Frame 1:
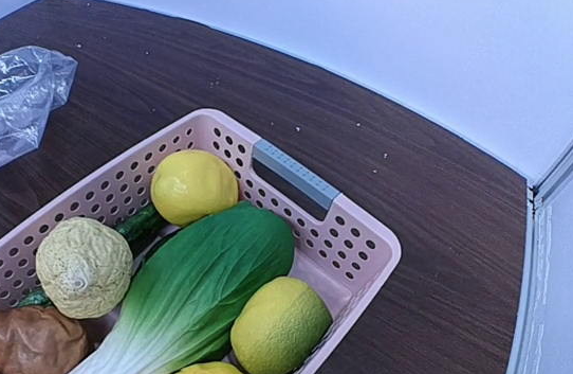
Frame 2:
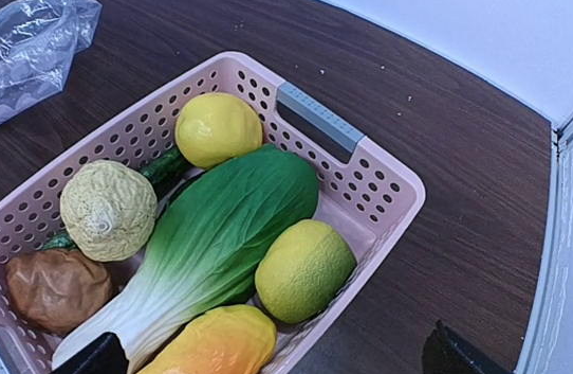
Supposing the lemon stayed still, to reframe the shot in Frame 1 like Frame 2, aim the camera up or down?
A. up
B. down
B.
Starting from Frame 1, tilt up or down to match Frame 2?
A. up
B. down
B.
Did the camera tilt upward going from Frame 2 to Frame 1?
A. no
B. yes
B.
